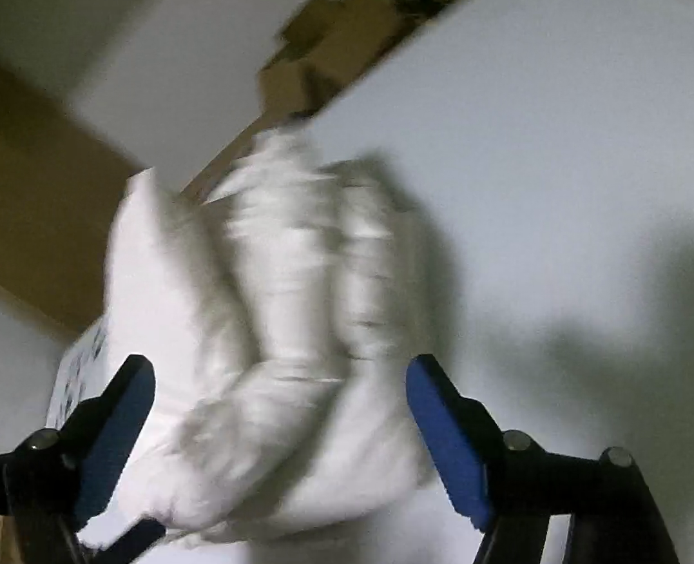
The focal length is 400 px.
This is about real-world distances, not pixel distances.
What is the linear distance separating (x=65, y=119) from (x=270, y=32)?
3.317 ft

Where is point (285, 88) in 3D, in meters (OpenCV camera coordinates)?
(-0.179, -0.606, 1.124)

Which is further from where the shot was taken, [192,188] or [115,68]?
[192,188]

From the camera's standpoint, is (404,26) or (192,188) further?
(192,188)

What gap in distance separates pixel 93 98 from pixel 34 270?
3.336ft

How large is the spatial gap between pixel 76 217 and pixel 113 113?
0.68 m

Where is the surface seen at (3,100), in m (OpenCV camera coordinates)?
(-1.356, -0.730, 1.008)

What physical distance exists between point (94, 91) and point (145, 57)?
307 mm

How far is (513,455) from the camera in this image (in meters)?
0.08

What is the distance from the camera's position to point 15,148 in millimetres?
991

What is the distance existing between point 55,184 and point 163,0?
34.96 inches

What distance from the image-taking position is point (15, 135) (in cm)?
101.5

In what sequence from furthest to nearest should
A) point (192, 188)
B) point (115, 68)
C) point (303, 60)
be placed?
point (192, 188) → point (115, 68) → point (303, 60)

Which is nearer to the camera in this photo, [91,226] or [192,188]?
[91,226]

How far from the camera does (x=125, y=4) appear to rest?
1159 millimetres

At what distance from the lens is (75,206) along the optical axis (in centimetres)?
115.9

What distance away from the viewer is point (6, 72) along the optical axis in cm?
106.8

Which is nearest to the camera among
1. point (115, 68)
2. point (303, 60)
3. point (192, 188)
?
point (303, 60)

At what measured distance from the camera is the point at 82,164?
131.5 cm

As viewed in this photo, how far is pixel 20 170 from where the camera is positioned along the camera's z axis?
0.98 metres

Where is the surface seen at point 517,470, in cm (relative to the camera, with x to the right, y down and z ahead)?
(3.7, 3.9, 7.1)

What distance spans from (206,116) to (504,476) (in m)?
1.86

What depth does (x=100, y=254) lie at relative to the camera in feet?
3.84
